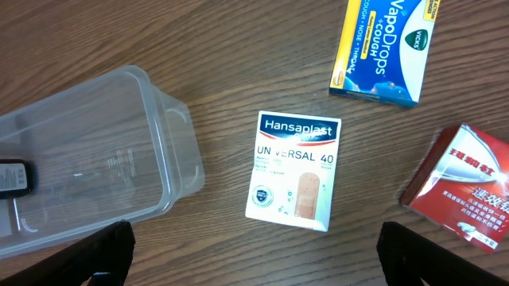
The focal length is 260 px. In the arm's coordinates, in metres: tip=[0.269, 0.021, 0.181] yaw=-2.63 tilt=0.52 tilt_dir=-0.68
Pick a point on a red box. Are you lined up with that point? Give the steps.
Red box: at (465, 187)
Spot straight below the gripper: (286, 187)
Offset right in the picture ≈ 0.151 m
Offset up in the picture ≈ 0.003 m
Picture right, in the arm's axes = (cos(yaw), sin(yaw)) = (cos(-2.63), sin(-2.63)) = (-0.872, -0.490)
Picture up, in the arm's axes = (-sin(yaw), cos(yaw)) = (0.490, -0.872)
Move = offset right · picture right + offset up · picture up = 0.151 · (-0.872, -0.490) + 0.003 · (0.490, -0.872) = (-0.130, -0.077) m
Target = tip + move = (0.269, 0.021) + (-0.130, -0.077) = (0.139, -0.056) m
Length of the move = √((-0.130)² + (-0.077)²) = 0.151 m
Lined up (within 0.02 m)? 0.151 ≥ 0.02, so no
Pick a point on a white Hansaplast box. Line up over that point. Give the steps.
White Hansaplast box: at (294, 170)
Spot straight below the gripper: (286, 187)
Offset right in the picture ≈ 0.008 m
Offset up in the picture ≈ 0.016 m
Picture right, in the arm's axes = (cos(yaw), sin(yaw)) = (cos(-2.63), sin(-2.63)) = (-0.872, -0.490)
Picture up, in the arm's axes = (-sin(yaw), cos(yaw)) = (0.490, -0.872)
Move = offset right · picture right + offset up · picture up = 0.008 · (-0.872, -0.490) + 0.016 · (0.490, -0.872) = (0.001, -0.018) m
Target = tip + move = (0.269, 0.021) + (0.001, -0.018) = (0.270, 0.003) m
Length of the move = √(0.001² + (-0.018)²) = 0.018 m
Already lined up (within 0.02 m)? 0.018 < 0.02, so yes
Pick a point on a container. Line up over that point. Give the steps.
Container: at (171, 160)
Spot straight below the gripper: (286, 187)
Offset right in the picture ≈ -0.091 m
Offset up in the picture ≈ 0.026 m
Picture right, in the arm's axes = (cos(yaw), sin(yaw)) = (cos(-2.63), sin(-2.63)) = (-0.872, -0.490)
Picture up, in the arm's axes = (-sin(yaw), cos(yaw)) = (0.490, -0.872)
Move = offset right · picture right + offset up · picture up = -0.091 · (-0.872, -0.490) + 0.026 · (0.490, -0.872) = (0.092, 0.022) m
Target = tip + move = (0.269, 0.021) + (0.092, 0.022) = (0.361, 0.043) m
Length of the move = √(0.092² + 0.022²) = 0.095 m
Already lined up (within 0.02 m)? 0.095 ≥ 0.02, so no
